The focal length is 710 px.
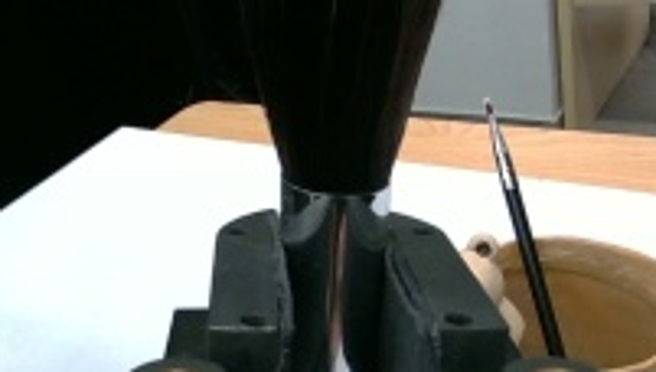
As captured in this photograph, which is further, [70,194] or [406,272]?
[70,194]

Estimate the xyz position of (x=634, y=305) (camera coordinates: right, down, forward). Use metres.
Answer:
(0.109, 0.043, 0.263)

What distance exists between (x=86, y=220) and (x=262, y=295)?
48.4cm

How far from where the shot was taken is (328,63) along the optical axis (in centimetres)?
8.0

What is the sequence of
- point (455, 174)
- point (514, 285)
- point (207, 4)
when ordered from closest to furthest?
point (514, 285), point (455, 174), point (207, 4)

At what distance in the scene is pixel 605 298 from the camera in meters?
0.271

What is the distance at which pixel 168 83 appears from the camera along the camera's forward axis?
5.660 feet

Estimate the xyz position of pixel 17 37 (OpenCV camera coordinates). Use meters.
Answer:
(-0.628, -0.301, 1.403)

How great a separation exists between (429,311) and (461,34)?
1583 mm

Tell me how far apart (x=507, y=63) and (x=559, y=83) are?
0.115m

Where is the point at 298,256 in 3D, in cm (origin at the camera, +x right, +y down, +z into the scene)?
(-0.4, 0.9, 9.1)

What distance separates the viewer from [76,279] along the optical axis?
46.5 centimetres

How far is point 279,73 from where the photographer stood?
8.2 centimetres

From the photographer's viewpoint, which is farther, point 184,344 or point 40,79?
point 40,79

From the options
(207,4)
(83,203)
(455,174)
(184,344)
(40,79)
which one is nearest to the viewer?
(184,344)

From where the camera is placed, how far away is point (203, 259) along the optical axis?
453 millimetres

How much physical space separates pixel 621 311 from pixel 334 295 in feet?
0.688

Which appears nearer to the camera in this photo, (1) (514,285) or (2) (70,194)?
(1) (514,285)

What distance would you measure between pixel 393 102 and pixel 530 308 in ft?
0.696

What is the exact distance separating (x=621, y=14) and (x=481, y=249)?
5.587ft

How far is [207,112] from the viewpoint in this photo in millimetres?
711

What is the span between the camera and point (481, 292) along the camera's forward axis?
8.5 cm

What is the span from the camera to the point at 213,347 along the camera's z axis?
7.5 centimetres
